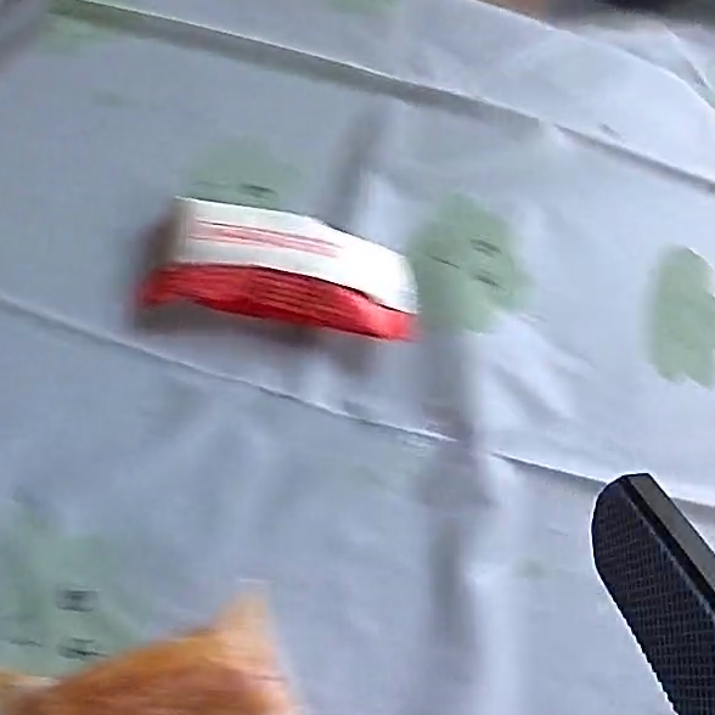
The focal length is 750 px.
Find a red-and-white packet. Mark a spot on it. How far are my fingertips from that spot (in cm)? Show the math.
Where the fingertips would meet: at (287, 464), depth ≈ 12.9 cm
Red-and-white packet: at (227, 255), depth ≈ 25.1 cm
Forward = object depth - fingertip depth = 25.1 - 12.9 = 12.2 cm
Right of the fingertips ≈ -1.9 cm
Down from the fingertips ≈ -3.7 cm
Distance = sqrt(forward^2 + right^2 + down^2) = sqrt(12.2^2 + (-1.9)^2 + (-3.7)^2) = 12.9 cm
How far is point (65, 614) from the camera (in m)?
0.187
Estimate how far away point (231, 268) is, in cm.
24.8
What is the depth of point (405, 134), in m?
0.318
